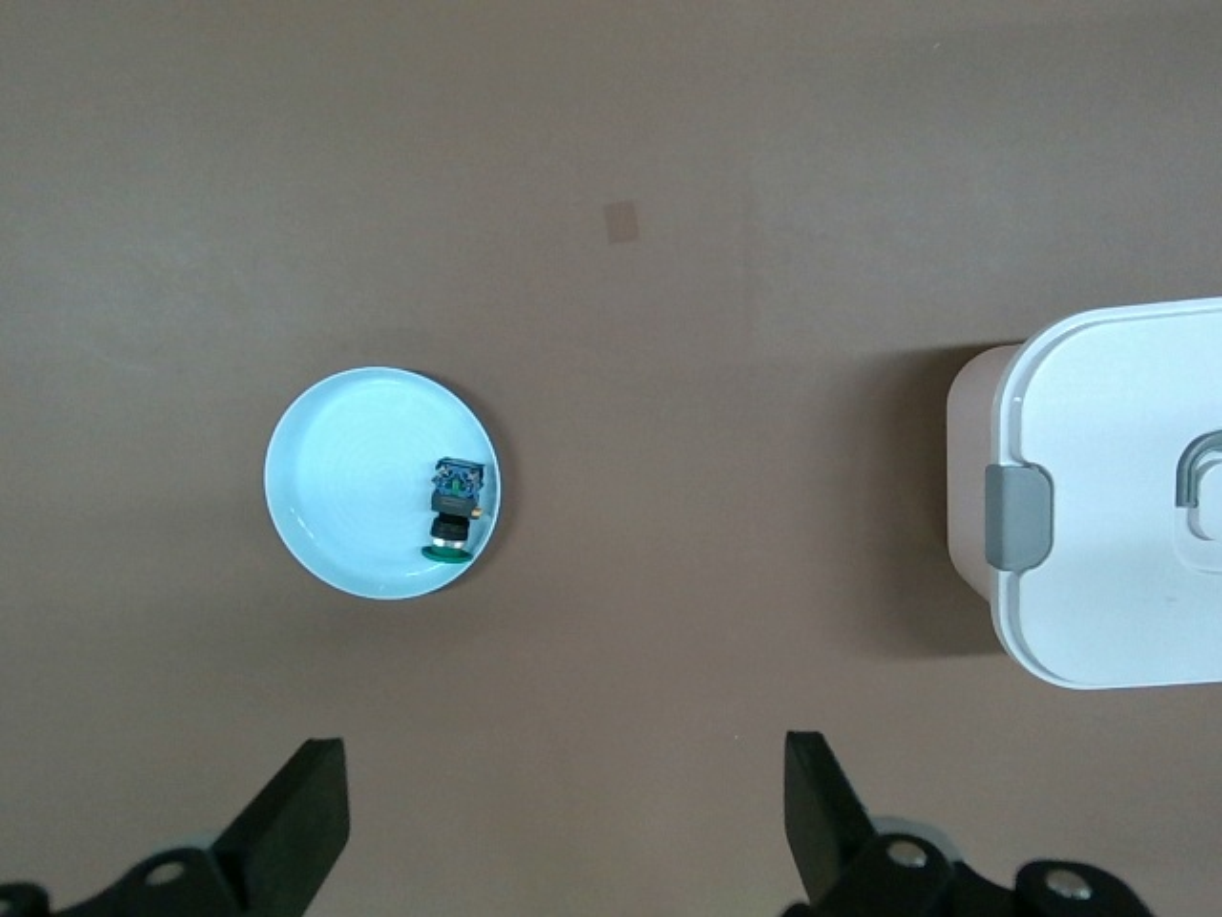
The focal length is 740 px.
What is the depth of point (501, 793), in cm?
64.6
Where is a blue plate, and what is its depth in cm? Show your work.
Position in the image: (358, 444)
Edge pixels: (302, 564), (462, 403)
Size in the image = √((462 − 302)² + (564 − 403)²) = 227 px
Physical size ≈ 18.5 cm
Depth = focal length × physical size ÷ size in the image = 740 × 18.5 ÷ 227 = 60.3 cm
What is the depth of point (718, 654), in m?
0.624
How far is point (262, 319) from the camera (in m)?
0.580
